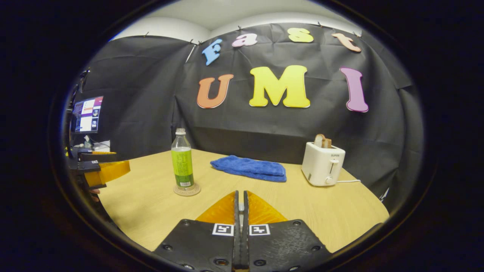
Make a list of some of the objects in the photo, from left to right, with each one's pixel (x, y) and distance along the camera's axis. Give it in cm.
1. green plastic bottle: [181, 150]; 30.6 cm
2. round cork coaster: [196, 189]; 34.3 cm
3. orange letter: [203, 101]; 83.7 cm
4. blue towel: [265, 170]; 50.6 cm
5. yellow letter: [292, 79]; 57.2 cm
6. white toaster: [320, 166]; 36.3 cm

